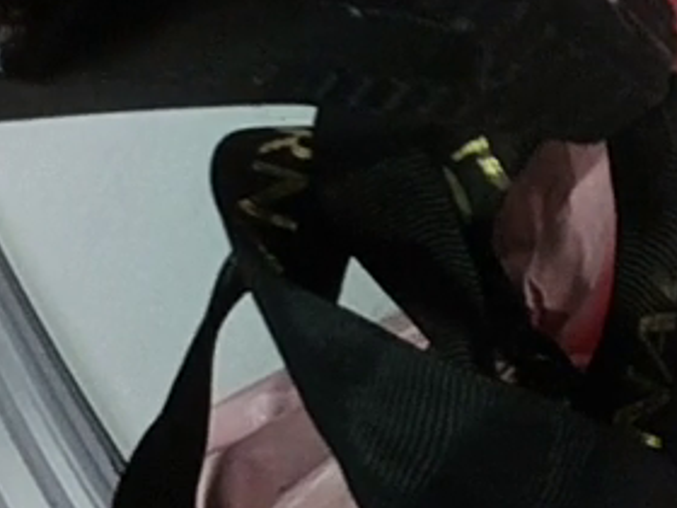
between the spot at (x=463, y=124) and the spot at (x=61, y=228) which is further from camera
spot at (x=61, y=228)
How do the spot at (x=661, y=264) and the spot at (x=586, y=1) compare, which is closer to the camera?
spot at (x=586, y=1)
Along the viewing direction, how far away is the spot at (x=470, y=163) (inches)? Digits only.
3.8
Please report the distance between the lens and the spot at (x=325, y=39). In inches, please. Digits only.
3.2
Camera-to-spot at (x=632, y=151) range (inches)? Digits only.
3.3
